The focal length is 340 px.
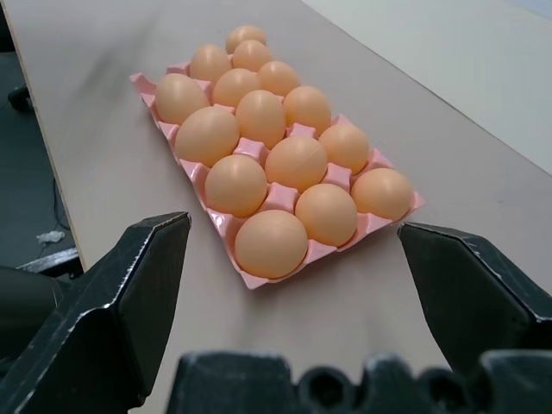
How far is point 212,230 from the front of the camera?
0.235 metres

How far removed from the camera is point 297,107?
0.871ft

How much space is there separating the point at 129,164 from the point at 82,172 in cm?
3.4

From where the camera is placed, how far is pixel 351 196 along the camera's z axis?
0.769ft

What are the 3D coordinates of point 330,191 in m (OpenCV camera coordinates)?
(0.036, -0.010, 0.210)

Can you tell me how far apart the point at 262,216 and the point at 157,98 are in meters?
0.140

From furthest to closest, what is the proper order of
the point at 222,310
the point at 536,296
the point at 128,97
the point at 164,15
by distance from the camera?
the point at 164,15 > the point at 128,97 > the point at 222,310 > the point at 536,296

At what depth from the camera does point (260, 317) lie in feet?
0.633

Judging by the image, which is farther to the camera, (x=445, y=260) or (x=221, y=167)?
(x=221, y=167)

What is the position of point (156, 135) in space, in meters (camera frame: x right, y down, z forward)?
(-0.099, -0.061, 0.293)

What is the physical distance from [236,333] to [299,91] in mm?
188

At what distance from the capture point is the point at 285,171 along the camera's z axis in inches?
8.79

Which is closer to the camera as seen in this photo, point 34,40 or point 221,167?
point 221,167

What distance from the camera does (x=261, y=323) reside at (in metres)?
0.191

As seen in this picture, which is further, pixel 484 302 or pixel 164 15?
pixel 164 15

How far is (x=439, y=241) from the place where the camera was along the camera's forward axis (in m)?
0.082

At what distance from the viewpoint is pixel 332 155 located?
240 millimetres

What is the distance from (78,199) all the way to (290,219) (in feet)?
0.500

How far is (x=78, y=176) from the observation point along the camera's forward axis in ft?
0.829

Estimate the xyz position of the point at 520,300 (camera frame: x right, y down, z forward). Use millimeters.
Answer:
(44, 17, 59)

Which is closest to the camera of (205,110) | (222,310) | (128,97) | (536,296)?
(536,296)

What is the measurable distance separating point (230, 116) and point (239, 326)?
0.468 feet

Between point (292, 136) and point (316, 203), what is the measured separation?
5.8 cm
